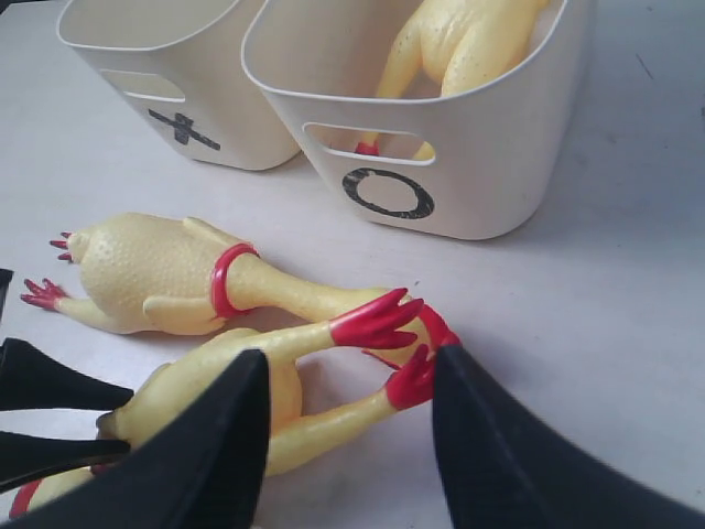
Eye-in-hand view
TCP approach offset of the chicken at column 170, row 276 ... 230 mm
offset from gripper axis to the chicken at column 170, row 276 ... 116 mm left / 76 mm down
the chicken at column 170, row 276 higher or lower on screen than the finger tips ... higher
